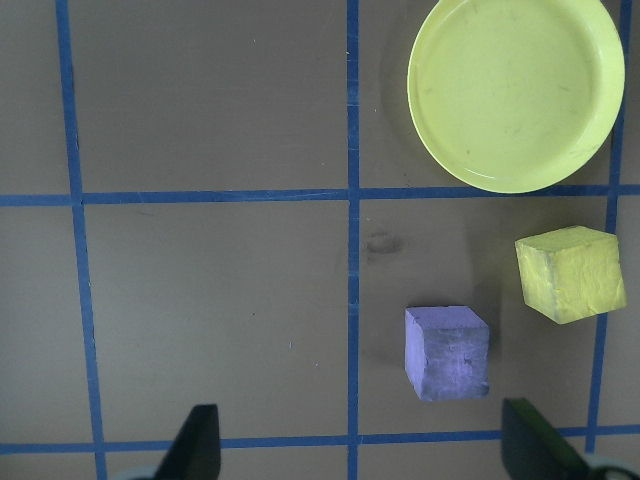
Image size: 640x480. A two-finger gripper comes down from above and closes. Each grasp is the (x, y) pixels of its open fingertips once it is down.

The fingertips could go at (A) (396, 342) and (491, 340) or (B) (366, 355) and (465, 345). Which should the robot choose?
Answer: A

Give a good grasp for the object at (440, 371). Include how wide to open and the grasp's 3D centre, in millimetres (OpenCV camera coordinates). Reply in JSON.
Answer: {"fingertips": [[395, 332], [492, 351]], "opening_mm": 89, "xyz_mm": [106, 90, 407]}

